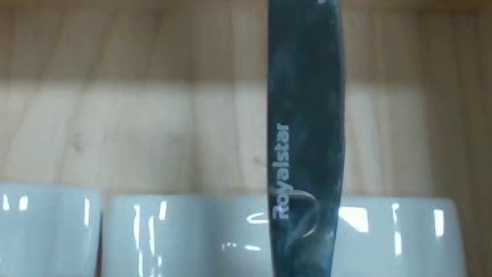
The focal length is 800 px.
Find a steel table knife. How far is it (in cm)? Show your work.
Pixel: (303, 143)
Edges: (267, 109), (344, 109)
Apparent size = 344 − 267 = 77 px
Physical size ≈ 1.7 cm
Distance = focal length × physical size ÷ apparent size = 800 × 1.7 ÷ 77 = 17.7 cm
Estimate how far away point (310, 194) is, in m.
0.177
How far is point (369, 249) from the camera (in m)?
0.239
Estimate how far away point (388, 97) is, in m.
0.267
